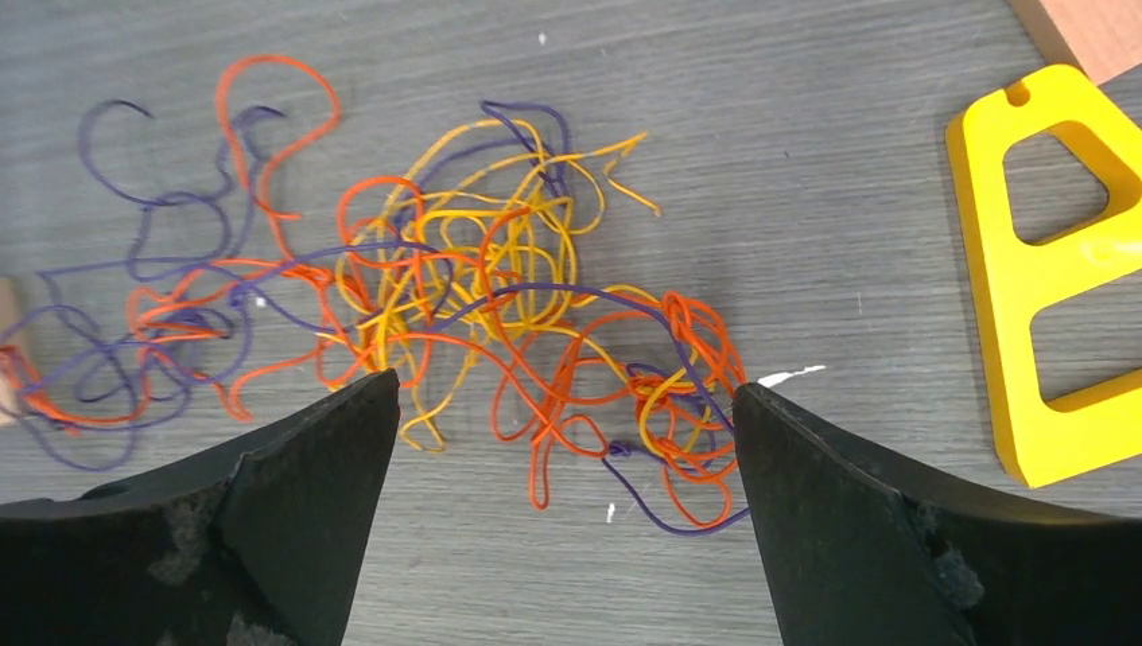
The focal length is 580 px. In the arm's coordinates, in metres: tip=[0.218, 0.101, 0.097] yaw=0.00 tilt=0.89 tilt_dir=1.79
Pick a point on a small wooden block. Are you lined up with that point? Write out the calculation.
Small wooden block: at (1084, 32)
Going straight down, the gripper lands at: (619, 363)
Gap right in the image ≈ 0.149 m
Gap up in the image ≈ 0.110 m
Image right, in the arm's axes = (cos(yaw), sin(yaw)) = (cos(0.00), sin(0.00)) = (1.000, 0.000)
Image up, in the arm's axes = (-sin(yaw), cos(yaw)) = (0.000, 1.000)
Move = gap right × image right + gap up × image up = 0.149 × (1.000, 0.000) + 0.110 × (0.000, 1.000) = (0.149, 0.110) m
Target = tip + move = (0.218, 0.101) + (0.149, 0.110) = (0.367, 0.211) m
Length of the move = √(0.149² + 0.110²) = 0.185 m
Lined up (within 0.02 m)? 0.185 ≥ 0.02, so no
